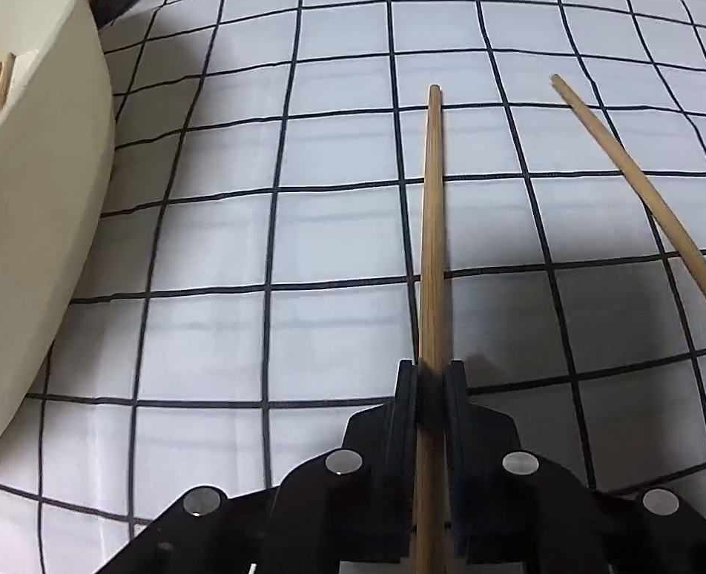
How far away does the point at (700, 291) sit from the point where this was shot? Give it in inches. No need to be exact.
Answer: 5 inches
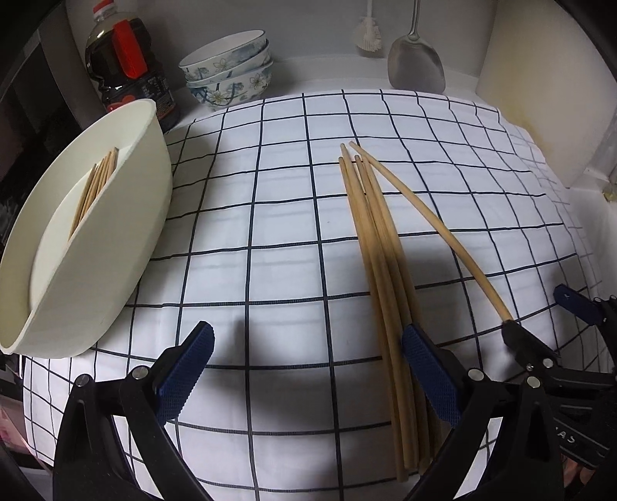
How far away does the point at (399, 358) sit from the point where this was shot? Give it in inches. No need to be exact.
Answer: 4 inches
